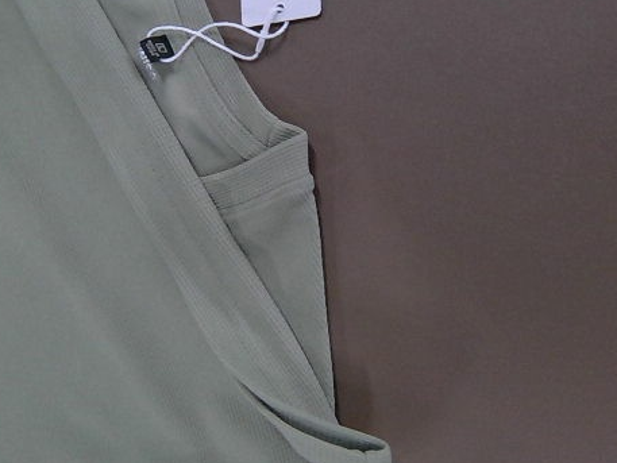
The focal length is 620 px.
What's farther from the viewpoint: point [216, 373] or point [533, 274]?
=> point [216, 373]
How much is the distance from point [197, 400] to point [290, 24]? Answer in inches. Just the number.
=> 7.5
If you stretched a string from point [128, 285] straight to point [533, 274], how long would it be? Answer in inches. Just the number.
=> 7.8
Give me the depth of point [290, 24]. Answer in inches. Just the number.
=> 11.4
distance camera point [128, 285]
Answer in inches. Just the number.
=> 12.8
